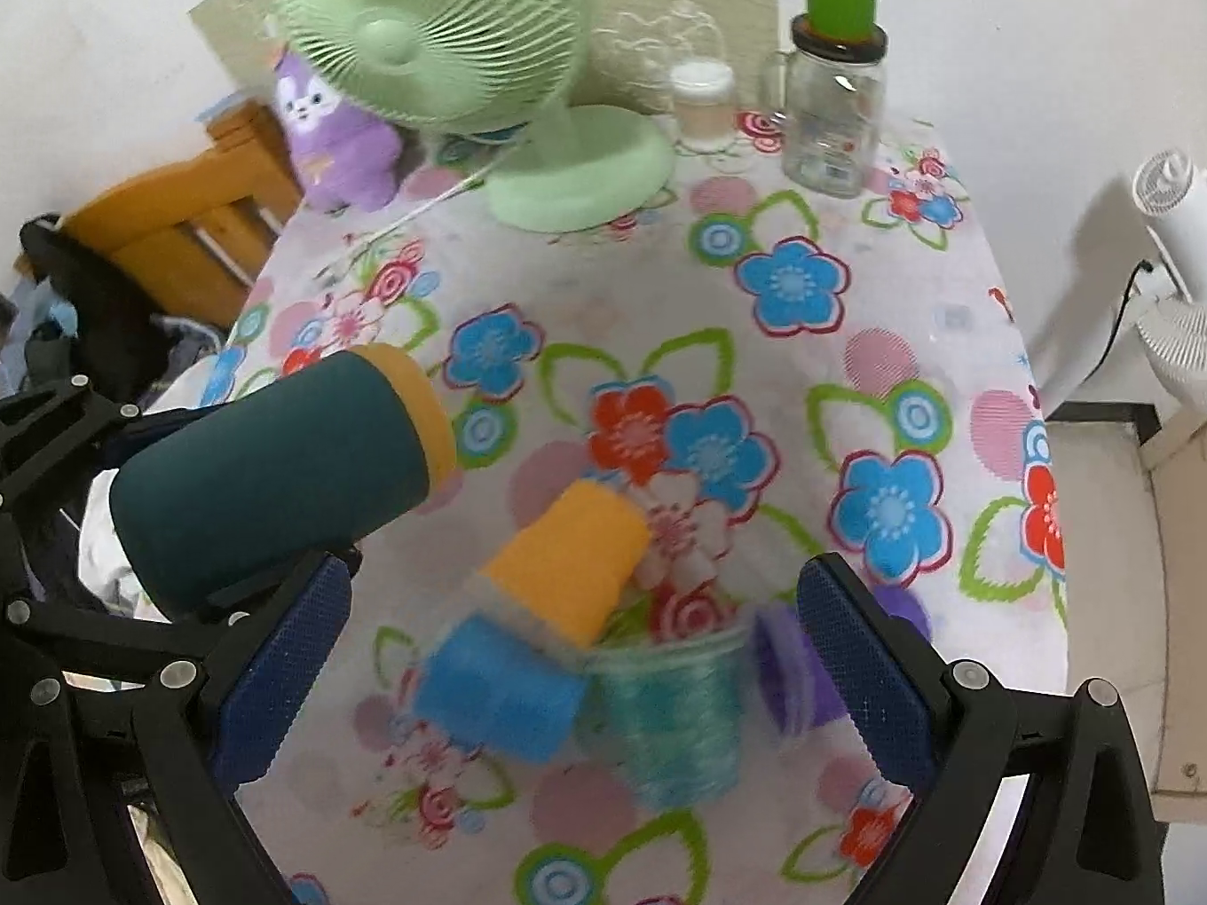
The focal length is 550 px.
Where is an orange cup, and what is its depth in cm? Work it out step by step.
Location: (572, 560)
Opposite edges: (533, 521), (622, 590)
Size in pixels = sqrt((622 - 533)^2 + (590 - 521)^2) = 113 px
Actual size: about 5.6 cm
Depth = focal length * actual size / size in pixels = 550 * 5.6 / 113 = 27.3 cm
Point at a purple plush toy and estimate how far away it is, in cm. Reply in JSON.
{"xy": [337, 138], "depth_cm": 45.5}
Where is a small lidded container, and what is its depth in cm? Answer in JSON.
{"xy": [703, 107], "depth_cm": 40.7}
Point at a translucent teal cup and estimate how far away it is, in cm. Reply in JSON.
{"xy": [679, 720], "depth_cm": 19.9}
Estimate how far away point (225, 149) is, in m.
0.519
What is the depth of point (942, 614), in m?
0.235
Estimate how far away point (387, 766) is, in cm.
26.7
